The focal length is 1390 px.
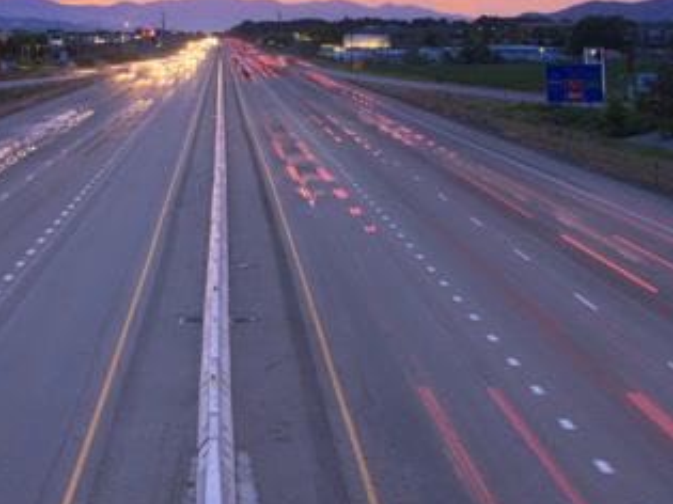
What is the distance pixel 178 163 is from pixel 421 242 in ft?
80.6

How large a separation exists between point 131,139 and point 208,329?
51.6 meters

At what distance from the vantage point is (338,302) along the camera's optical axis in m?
30.1

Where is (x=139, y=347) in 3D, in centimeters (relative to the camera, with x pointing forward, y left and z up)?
(2554, 364, -175)

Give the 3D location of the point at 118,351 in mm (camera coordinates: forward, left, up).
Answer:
(25138, 3971, -1804)

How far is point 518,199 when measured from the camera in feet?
165

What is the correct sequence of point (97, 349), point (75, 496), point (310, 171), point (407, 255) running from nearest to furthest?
point (75, 496), point (97, 349), point (407, 255), point (310, 171)

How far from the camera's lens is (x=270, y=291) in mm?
31339

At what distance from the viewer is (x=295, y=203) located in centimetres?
4775

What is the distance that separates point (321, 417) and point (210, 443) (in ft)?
11.4

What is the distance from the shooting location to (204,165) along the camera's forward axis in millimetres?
60512

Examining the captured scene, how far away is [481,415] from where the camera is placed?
21024 mm

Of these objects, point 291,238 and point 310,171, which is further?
point 310,171

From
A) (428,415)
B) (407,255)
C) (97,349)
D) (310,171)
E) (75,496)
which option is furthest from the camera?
(310,171)

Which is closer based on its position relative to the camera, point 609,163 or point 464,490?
point 464,490

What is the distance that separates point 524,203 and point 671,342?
2270 centimetres

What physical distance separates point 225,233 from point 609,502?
77.0 ft

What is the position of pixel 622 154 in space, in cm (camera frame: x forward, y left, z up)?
(7314, -1471, 508)

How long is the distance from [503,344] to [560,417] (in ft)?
16.5

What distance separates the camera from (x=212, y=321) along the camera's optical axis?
84.1 ft

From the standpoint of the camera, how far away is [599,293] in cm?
3165

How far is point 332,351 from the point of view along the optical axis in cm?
2528
